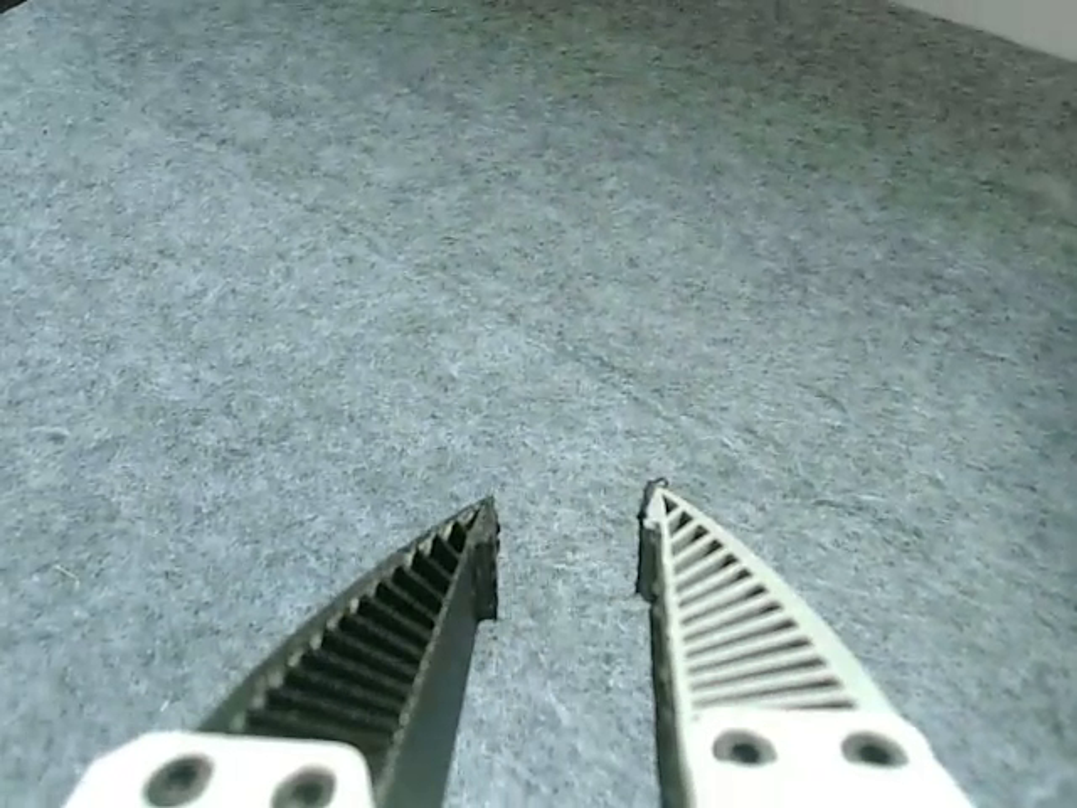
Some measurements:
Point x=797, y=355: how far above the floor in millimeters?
It's 0 mm up.
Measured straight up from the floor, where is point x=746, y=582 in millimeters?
Its height is 88 mm.
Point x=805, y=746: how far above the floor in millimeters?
Its height is 107 mm.
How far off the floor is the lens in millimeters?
The camera is at 194 mm.
